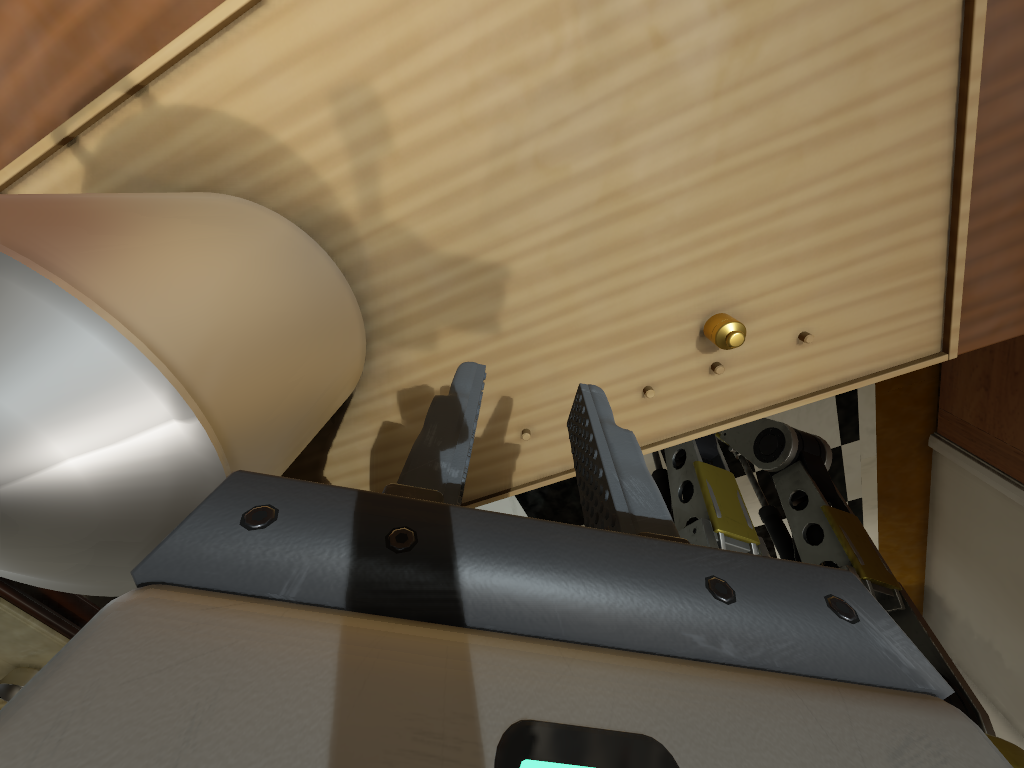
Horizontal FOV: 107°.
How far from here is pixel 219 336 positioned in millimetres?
165

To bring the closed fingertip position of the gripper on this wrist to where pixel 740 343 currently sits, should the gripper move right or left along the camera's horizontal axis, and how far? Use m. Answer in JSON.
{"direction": "right", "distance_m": 0.153}

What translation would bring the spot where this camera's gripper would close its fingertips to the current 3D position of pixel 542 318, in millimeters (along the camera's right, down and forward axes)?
(17, -55, 137)

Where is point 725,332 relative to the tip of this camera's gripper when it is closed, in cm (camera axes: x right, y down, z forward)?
(14.4, -4.1, 11.4)

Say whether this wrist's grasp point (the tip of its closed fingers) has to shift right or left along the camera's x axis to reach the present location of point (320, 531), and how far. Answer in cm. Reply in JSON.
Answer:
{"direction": "left", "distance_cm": 3.4}

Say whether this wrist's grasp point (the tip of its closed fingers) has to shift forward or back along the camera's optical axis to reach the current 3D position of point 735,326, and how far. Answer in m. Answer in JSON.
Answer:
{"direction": "forward", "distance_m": 0.112}

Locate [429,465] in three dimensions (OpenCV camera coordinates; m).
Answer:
(-0.020, 0.019, 0.090)

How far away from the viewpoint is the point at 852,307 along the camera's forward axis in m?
0.278

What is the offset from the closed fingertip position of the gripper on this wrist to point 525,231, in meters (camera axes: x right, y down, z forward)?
(0.003, -0.110, 0.109)

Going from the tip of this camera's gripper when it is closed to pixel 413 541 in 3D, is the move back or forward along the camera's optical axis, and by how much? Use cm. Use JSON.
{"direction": "back", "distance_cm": 9.6}

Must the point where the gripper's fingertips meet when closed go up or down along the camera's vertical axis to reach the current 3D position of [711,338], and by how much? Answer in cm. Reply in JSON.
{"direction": "up", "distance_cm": 3.8}

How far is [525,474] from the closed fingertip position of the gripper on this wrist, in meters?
0.223

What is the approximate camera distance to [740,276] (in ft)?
0.887

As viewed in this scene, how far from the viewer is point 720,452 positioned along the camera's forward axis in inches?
24.19

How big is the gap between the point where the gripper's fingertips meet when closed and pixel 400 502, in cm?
9.5

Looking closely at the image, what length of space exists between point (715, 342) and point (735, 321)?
1.9 centimetres

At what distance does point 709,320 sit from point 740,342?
3.0 cm

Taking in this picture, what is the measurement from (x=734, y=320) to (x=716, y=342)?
0.019 m

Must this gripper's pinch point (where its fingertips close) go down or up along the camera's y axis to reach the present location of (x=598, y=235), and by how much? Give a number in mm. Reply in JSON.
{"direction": "up", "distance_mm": 107}

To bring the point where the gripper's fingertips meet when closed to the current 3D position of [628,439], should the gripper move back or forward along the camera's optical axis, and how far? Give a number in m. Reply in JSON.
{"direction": "back", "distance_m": 0.035}
